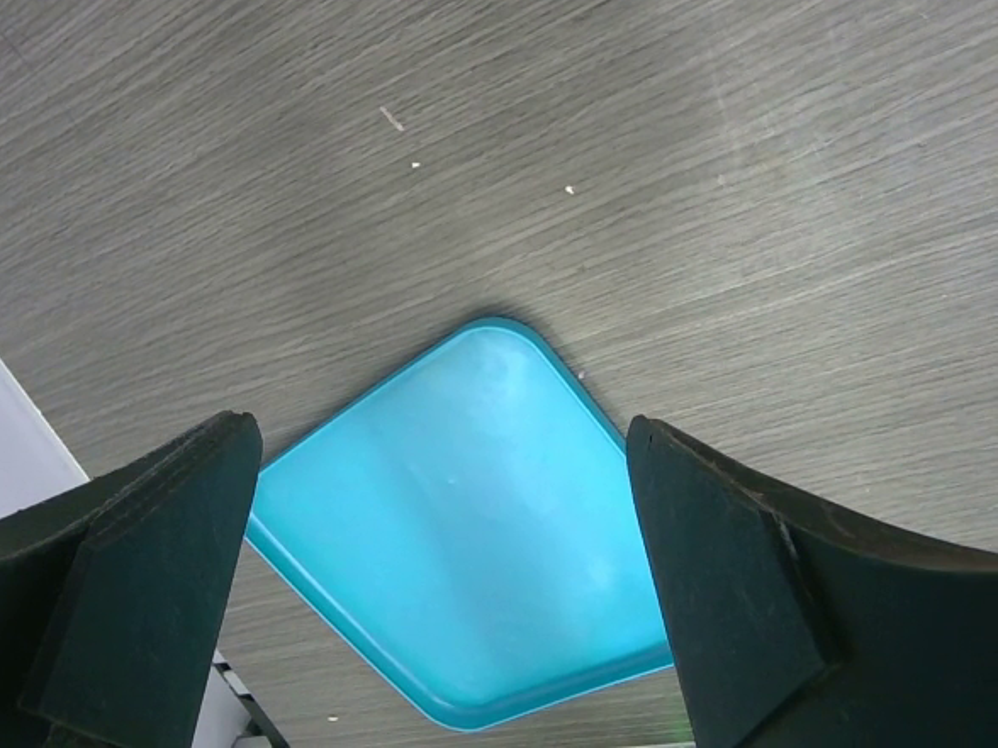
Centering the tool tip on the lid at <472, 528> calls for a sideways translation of 1.1 cm right.
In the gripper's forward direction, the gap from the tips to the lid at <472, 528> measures 4.9 cm.
